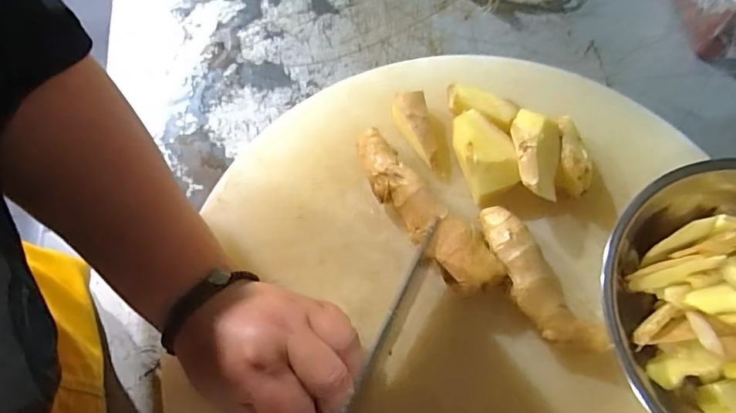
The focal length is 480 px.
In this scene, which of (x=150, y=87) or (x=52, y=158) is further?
(x=150, y=87)

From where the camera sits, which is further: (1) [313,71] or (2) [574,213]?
(1) [313,71]

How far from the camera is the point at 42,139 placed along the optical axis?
239 millimetres

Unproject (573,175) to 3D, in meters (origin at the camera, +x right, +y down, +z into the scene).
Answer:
(0.140, -0.021, 0.324)

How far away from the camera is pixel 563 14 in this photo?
0.464 meters

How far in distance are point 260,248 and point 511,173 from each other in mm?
184

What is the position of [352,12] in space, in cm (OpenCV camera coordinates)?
(-1.5, -19.3, 47.6)

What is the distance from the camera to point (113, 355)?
364 mm

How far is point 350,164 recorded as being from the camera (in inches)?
14.29

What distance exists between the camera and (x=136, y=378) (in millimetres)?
357

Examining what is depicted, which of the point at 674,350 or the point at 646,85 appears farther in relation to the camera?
the point at 646,85

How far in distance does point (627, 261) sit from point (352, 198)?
0.188 m

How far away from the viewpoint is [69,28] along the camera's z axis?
254 millimetres

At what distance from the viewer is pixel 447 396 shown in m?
0.298

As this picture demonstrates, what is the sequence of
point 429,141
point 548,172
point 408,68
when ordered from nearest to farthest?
point 548,172
point 429,141
point 408,68

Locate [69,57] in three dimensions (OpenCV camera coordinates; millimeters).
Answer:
(-156, -78, 250)

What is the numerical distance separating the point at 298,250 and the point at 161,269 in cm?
9.5

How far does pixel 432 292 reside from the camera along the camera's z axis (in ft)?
1.061

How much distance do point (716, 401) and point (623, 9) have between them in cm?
35.8

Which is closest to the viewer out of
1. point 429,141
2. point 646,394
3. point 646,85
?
point 646,394

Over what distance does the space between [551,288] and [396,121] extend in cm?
16.2

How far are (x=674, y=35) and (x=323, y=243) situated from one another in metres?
0.388

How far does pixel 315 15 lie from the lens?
1.566 ft
